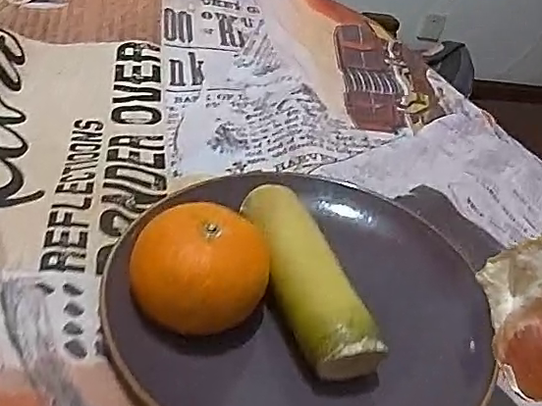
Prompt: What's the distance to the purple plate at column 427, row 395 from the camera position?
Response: The depth of the purple plate at column 427, row 395 is 26.6 cm.

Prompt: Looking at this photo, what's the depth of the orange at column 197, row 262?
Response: In camera coordinates, the orange at column 197, row 262 has a depth of 25.5 cm.

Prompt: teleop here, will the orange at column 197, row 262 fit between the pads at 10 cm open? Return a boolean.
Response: true

